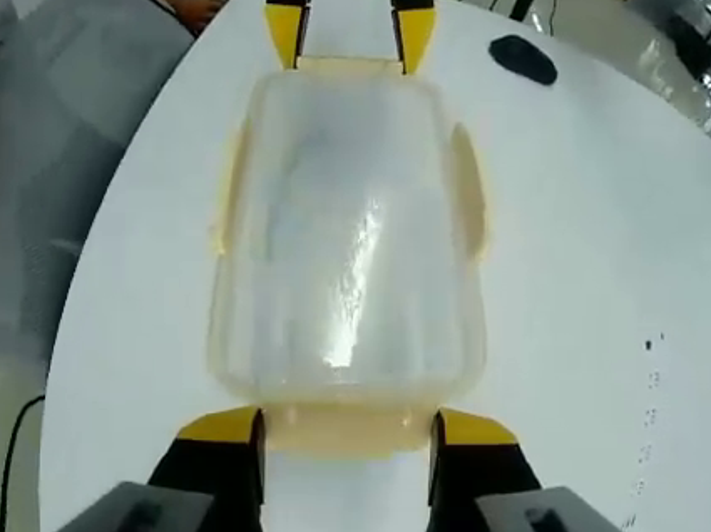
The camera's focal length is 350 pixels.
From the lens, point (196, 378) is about two hundred forty millimetres away.
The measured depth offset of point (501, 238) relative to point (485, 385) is forty-one millimetres.
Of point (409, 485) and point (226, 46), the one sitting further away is point (226, 46).
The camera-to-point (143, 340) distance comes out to two hundred forty-three millimetres.
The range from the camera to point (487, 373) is two hundred sixty-six millimetres.
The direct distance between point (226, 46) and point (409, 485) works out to four hundred ninety-three millimetres.
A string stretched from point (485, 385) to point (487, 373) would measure ten millimetres.
